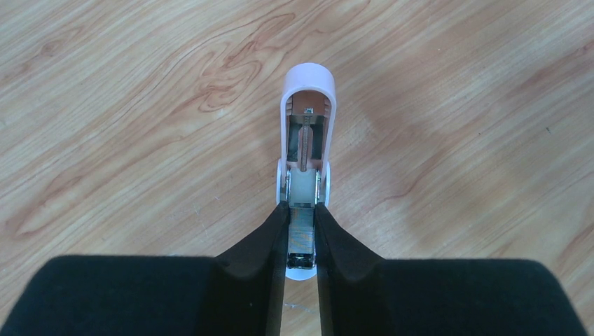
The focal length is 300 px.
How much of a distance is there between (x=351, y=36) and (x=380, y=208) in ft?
0.352

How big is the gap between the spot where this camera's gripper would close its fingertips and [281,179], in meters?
0.018

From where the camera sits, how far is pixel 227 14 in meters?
0.186

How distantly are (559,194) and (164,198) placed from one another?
23.7 centimetres

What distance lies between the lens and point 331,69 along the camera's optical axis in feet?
0.605

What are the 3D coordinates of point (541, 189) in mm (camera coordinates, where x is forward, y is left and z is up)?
(182, -145, -11)

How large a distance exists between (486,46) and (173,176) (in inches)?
8.22

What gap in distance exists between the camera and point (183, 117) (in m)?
0.180

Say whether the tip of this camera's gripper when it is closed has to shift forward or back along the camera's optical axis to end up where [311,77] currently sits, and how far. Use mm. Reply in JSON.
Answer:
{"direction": "back", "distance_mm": 35}

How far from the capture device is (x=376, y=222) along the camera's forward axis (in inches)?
6.99

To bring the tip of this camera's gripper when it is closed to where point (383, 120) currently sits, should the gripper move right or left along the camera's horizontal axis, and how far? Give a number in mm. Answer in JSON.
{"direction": "right", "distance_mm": 50}

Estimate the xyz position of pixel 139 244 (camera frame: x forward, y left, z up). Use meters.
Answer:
(0.173, 0.094, -0.042)

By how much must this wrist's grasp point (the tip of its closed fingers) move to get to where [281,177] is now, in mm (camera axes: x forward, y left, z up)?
(4, 10, 15)

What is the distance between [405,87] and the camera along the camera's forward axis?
185 mm

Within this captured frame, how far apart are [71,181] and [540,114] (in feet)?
0.938

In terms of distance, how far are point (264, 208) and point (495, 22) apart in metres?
0.186

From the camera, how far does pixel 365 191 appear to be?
7.05 inches

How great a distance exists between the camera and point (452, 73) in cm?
18.6

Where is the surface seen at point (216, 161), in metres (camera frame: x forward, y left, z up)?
(0.178, 0.050, 0.006)

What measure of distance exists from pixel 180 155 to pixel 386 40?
0.144 m

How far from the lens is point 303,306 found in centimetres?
17.3

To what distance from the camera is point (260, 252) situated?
0.086 metres
